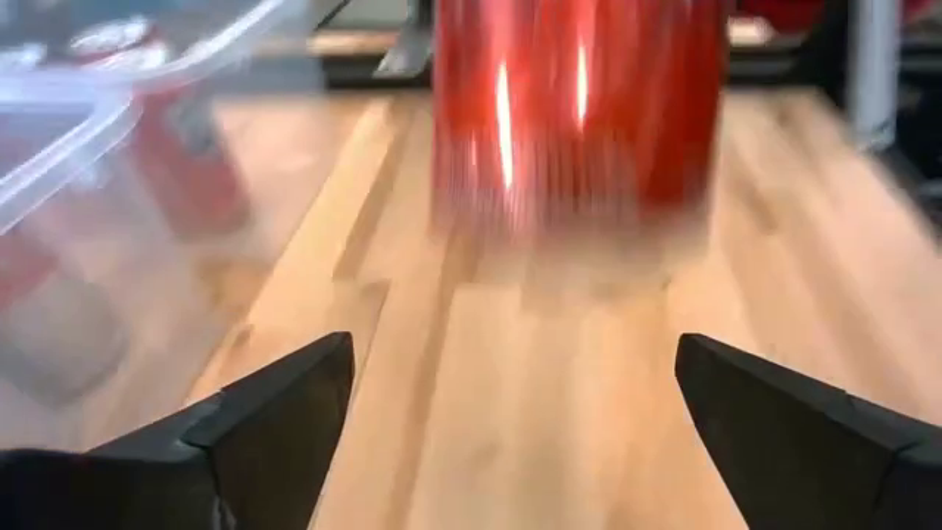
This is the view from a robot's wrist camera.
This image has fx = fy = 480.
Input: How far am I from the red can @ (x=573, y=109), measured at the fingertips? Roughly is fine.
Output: 54 mm
